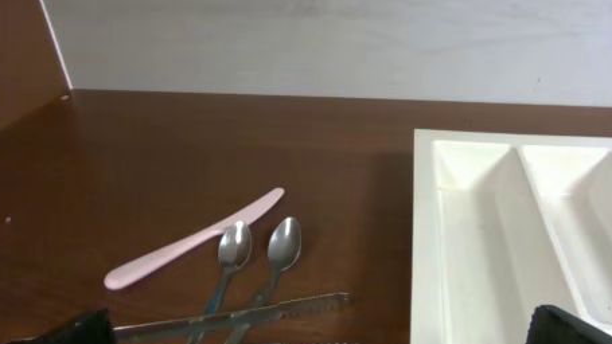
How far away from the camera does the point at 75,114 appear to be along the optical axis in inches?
24.98

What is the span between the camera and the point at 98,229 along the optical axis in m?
0.406

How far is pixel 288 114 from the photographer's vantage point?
58.8 centimetres

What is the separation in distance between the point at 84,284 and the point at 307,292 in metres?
0.176

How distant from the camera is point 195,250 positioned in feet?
1.213

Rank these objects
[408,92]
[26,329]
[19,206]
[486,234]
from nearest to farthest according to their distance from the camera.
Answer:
[26,329] → [486,234] → [19,206] → [408,92]

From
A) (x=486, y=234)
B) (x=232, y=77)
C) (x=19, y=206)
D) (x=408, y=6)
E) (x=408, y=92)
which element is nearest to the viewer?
(x=486, y=234)

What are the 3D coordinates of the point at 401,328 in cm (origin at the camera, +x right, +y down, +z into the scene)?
(6.5, 10.6, 29.0)

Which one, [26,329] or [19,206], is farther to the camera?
[19,206]

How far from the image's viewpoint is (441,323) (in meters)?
0.236

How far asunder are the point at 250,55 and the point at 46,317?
1.368 feet

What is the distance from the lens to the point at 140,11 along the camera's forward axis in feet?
2.046

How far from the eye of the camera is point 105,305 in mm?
327

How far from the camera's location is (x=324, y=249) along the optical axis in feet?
1.184

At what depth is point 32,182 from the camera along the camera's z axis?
485 millimetres

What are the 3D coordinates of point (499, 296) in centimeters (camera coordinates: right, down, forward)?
(14.3, 9.2, 31.4)

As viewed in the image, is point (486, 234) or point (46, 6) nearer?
point (486, 234)

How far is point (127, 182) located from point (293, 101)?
0.837 feet

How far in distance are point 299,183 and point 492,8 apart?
0.322 meters

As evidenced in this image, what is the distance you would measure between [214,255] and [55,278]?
127 mm

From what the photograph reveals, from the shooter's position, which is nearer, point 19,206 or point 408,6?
point 19,206

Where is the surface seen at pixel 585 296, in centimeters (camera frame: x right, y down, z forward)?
(20.2, 9.0, 30.4)

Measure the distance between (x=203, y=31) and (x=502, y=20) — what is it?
394 mm
